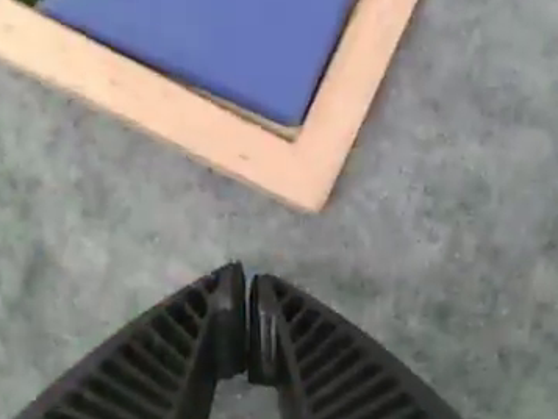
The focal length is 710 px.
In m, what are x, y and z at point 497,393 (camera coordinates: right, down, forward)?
(0.042, 0.035, 0.140)

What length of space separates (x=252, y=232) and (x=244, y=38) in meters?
0.035

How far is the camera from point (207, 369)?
11.1 centimetres

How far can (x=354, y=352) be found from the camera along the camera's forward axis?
105 millimetres

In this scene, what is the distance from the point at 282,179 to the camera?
0.410 feet

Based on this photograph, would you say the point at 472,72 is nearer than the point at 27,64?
No

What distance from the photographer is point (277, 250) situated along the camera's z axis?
0.132m

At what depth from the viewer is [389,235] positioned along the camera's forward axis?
136mm

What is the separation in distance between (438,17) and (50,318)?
0.301 feet

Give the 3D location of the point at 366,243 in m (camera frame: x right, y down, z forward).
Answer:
(0.017, 0.006, 0.135)

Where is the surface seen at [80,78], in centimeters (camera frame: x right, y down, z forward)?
(-3.4, -2.2, 12.0)

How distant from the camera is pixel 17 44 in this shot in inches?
4.63

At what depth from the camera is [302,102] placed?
127mm

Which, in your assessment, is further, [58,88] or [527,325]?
[527,325]

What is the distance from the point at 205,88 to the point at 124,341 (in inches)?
1.82

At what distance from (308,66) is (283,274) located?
3.8 centimetres

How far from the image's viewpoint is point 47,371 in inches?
4.87

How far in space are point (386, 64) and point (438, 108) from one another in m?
0.016

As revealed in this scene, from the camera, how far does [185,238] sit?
0.421 ft

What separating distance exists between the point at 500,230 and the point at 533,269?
10 mm
